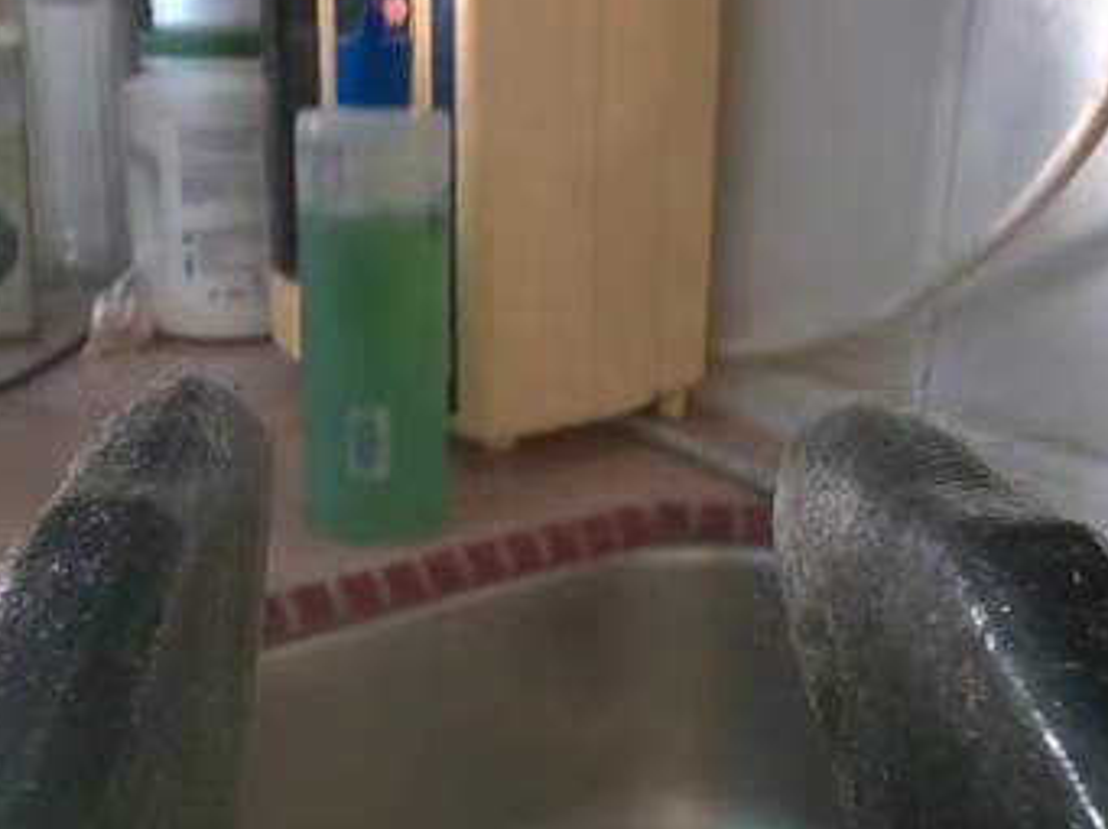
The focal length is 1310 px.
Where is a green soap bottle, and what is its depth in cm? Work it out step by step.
Position in the image: (372, 154)
Edges: (373, 17), (373, 541)
Apparent size = 541 - 17 = 524 px
Physical size ~ 20.5 cm
Depth = focal length * physical size / apparent size = 1310 * 20.5 / 524 = 51.2 cm
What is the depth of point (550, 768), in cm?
55.1
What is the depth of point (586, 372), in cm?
61.3
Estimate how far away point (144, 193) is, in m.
0.843
